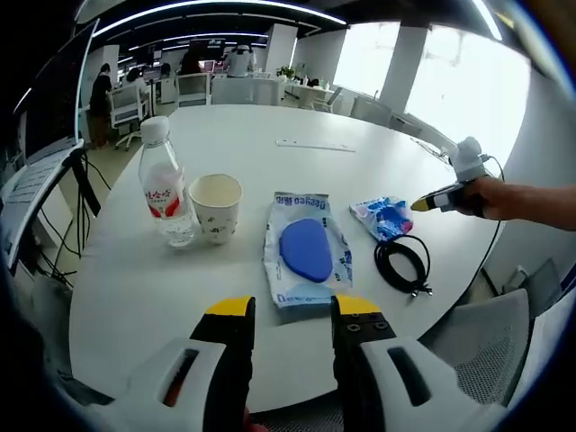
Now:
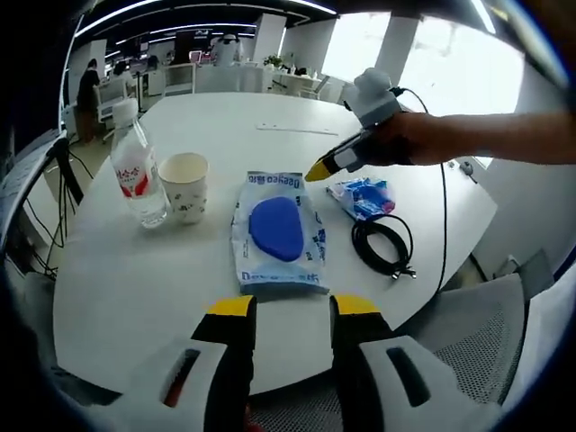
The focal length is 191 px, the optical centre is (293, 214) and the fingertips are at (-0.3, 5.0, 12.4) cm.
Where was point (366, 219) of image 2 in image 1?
[388, 239]
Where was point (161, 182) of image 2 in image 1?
[192, 203]
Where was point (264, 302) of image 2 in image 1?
[295, 321]
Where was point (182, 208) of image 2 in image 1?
[214, 230]
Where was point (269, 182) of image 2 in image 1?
[296, 203]
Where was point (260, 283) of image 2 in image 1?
[295, 305]
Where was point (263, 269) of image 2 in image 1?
[296, 291]
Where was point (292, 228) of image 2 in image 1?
[321, 249]
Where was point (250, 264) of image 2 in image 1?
[284, 286]
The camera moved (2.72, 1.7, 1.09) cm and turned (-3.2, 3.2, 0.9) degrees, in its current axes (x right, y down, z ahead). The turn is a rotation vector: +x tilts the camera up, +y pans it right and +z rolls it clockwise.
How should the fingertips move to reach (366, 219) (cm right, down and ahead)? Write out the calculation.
Match in image 1: (388, 239)
Lens distortion: small
Corrected for the turn = (388, 239) rotated by (3.2, -3.2, -0.9) degrees = (375, 226)
Disparity in x = 375 − 366 = 9 px, too small to triangulate
Depth ≈ 31.7 cm
Right of the camera ≈ 12.9 cm
Down from the camera ≈ 0.8 cm
From the fingertips = (right, down, depth) − fingertips = (12.9, 0.8, 31.7) − (-0.3, 5.0, 12.4) = (13.2, -4.2, 19.3) cm
Between the fingers? no
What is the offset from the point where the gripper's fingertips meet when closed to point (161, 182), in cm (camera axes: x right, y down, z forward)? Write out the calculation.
Match in image 1: (192, 203)
Lens distortion: too large to triangulate
Depth ≈ 18.7 cm
Right of the camera ≈ -15.9 cm
Down from the camera ≈ -3.9 cm
From the fingertips = (right, down, depth) − fingertips = (-15.9, -3.9, 18.7) − (-0.3, 5.0, 12.4) = (-15.6, -8.9, 6.3) cm
Between the fingers? no
